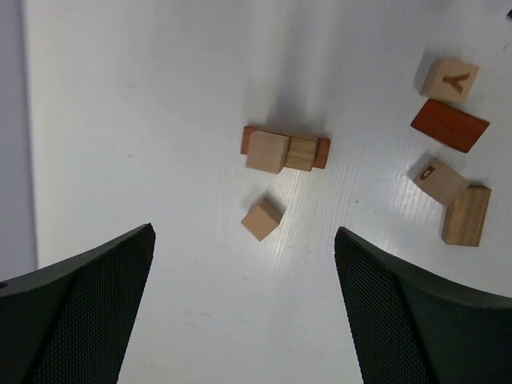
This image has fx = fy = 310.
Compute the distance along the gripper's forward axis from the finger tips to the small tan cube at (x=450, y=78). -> 0.160 meters.
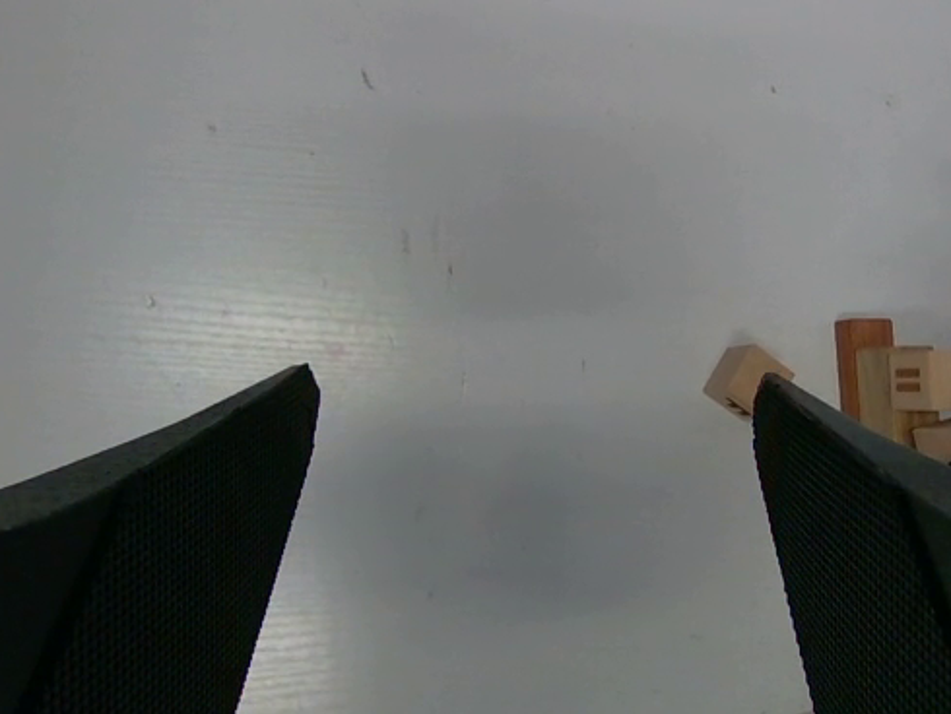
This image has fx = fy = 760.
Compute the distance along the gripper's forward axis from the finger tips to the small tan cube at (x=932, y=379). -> 0.126 meters.
